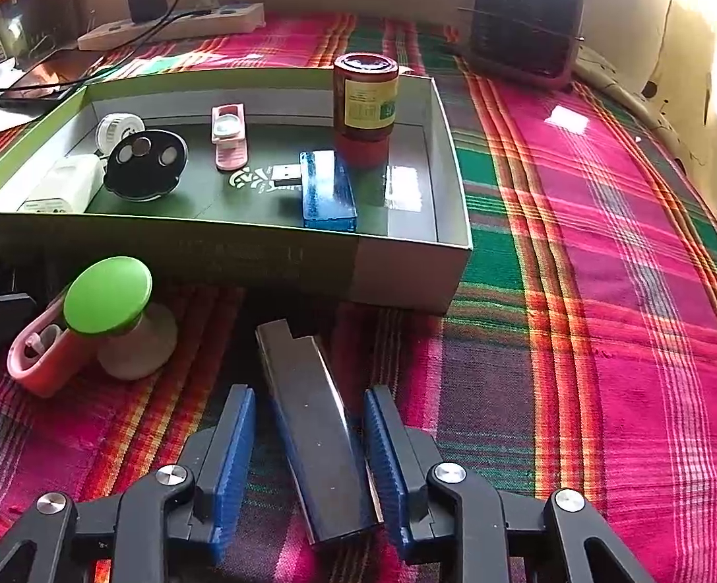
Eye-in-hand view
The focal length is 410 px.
Tell me if the surface at (544, 14) is farther away than the surface at (630, 319).
Options: No | Yes
-> Yes
From the camera, how far is the surface at (527, 241)?
Options: 0.187 meters | 0.067 meters | 0.112 meters | 0.040 meters
-> 0.187 meters
Which is nearer to us in this shot, the surface at (171, 453) or the surface at (428, 494)?
Options: the surface at (428, 494) | the surface at (171, 453)
-> the surface at (428, 494)
Camera distance of the surface at (510, 8)?
Options: 0.517 meters | 0.287 meters
-> 0.287 meters
Measure how far the surface at (213, 92) and the surface at (428, 494) are from each other.
Options: 0.145 meters | 0.436 meters | 0.252 meters
-> 0.252 meters
